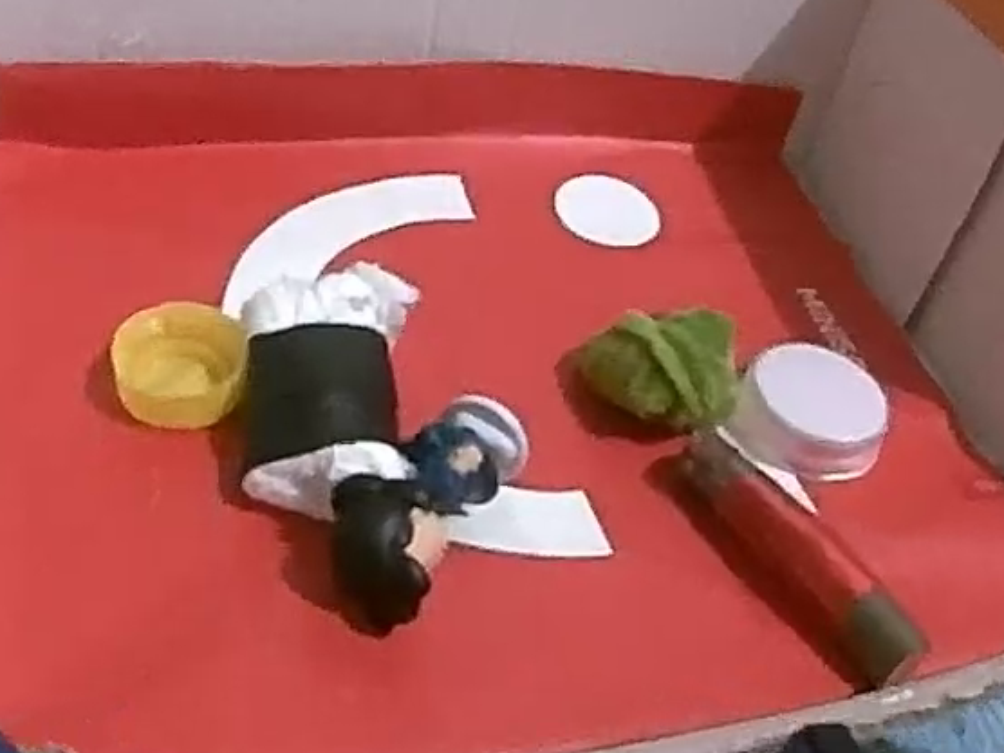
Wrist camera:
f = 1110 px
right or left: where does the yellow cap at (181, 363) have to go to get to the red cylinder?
Right.
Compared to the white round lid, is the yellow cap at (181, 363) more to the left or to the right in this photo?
Left.
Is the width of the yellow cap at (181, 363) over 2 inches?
No.
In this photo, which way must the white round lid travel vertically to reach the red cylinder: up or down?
Down.
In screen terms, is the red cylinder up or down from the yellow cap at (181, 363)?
Down.
